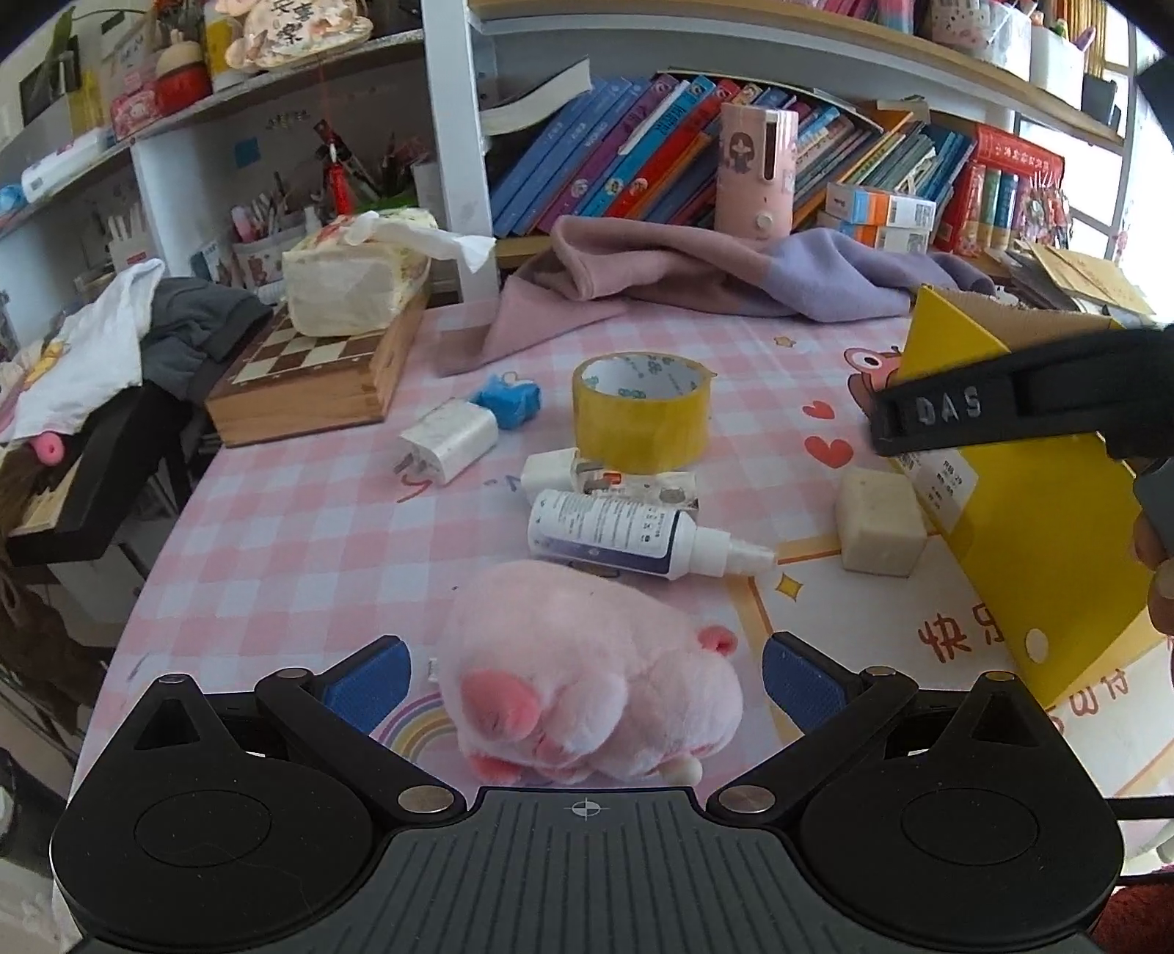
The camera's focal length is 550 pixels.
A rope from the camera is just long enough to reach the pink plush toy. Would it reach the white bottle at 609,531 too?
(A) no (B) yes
(A) no
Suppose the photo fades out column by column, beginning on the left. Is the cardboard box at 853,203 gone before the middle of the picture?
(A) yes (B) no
(B) no
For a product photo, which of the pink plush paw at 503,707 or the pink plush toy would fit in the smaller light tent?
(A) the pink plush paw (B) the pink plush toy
(A) the pink plush paw
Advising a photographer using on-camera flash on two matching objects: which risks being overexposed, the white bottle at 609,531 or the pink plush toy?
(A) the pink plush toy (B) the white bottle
(A) the pink plush toy
